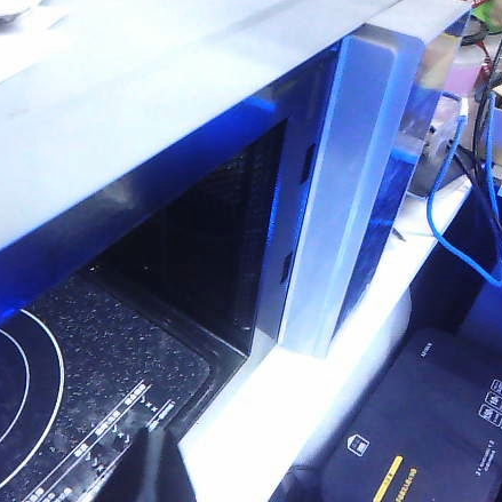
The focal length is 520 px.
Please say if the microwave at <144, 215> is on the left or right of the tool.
left
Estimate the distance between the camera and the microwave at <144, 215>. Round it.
about 6 in
